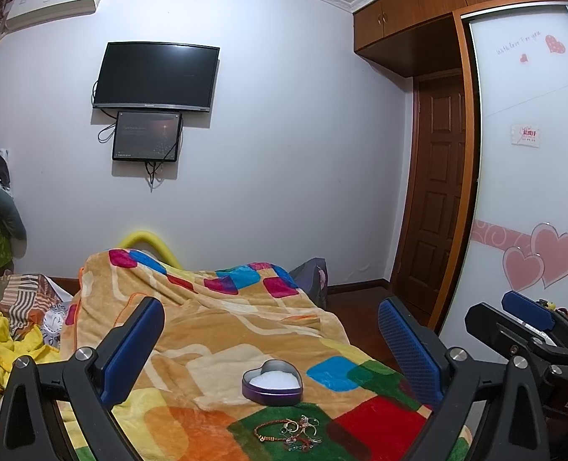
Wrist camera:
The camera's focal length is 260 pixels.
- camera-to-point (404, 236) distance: 2.1 metres
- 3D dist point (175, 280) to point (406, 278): 2.0 metres
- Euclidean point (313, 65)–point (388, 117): 0.8 metres
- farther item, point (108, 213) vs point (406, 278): point (406, 278)
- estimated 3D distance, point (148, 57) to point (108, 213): 1.0 metres
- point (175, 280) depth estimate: 0.8 metres
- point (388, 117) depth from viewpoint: 1.9 metres
